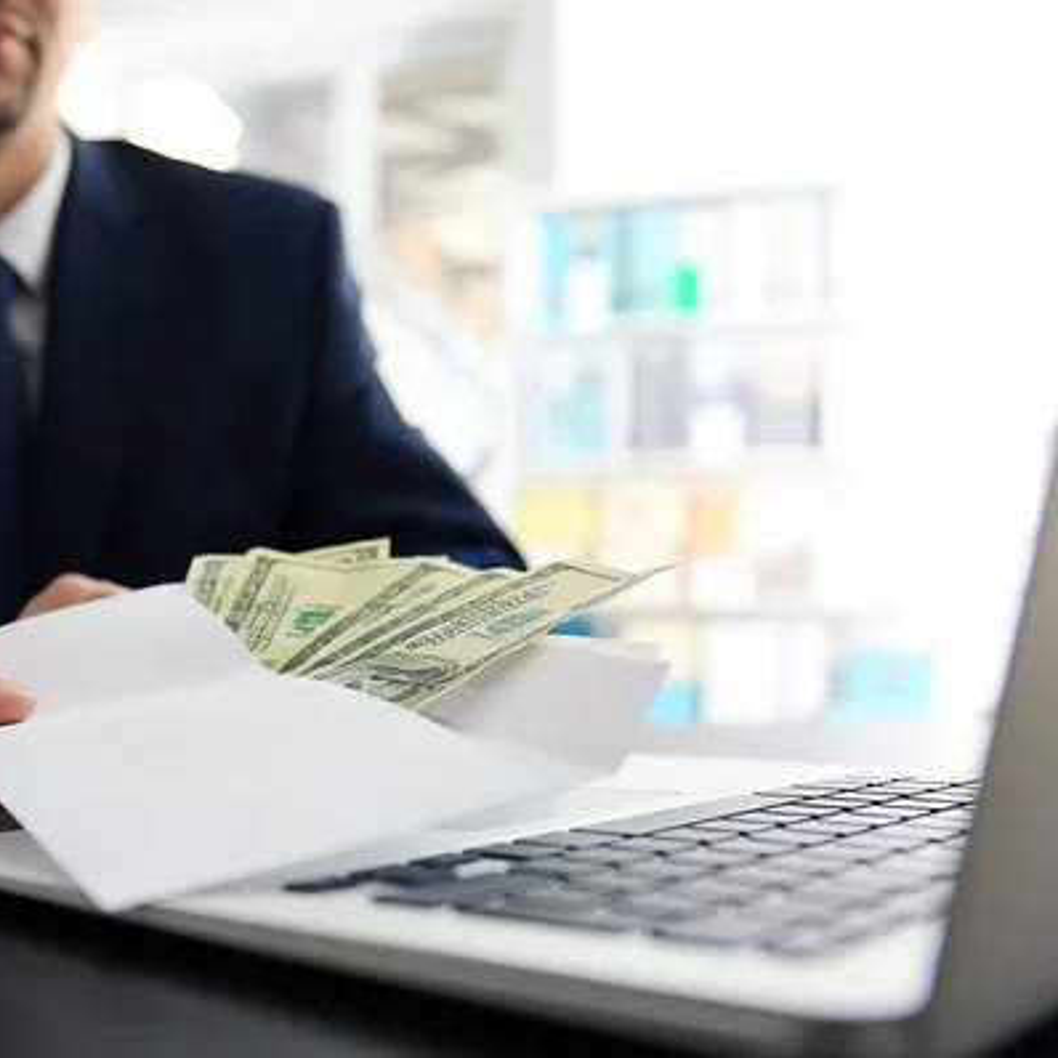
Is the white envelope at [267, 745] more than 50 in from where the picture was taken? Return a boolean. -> False
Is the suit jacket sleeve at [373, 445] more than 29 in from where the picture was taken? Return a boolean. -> True
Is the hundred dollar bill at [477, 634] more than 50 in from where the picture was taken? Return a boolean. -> False
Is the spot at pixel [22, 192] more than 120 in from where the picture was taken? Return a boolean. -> False
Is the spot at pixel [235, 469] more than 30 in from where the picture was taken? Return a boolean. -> True
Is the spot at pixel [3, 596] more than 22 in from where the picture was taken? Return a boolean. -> True
